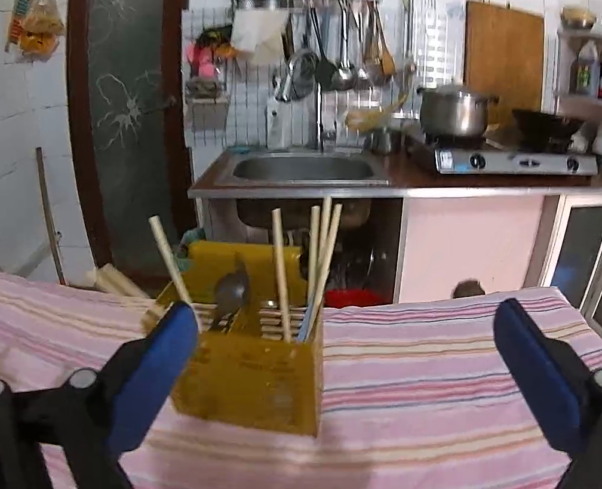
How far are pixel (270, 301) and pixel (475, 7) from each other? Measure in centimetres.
Around 156.6 centimetres.
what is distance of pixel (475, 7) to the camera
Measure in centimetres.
Pixel (475, 7) sits about 120.7 centimetres away.
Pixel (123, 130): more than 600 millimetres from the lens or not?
Yes.
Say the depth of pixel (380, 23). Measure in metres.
Looks like 1.262 metres.
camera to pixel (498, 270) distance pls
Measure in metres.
About 1.214 metres.
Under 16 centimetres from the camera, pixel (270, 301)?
No.
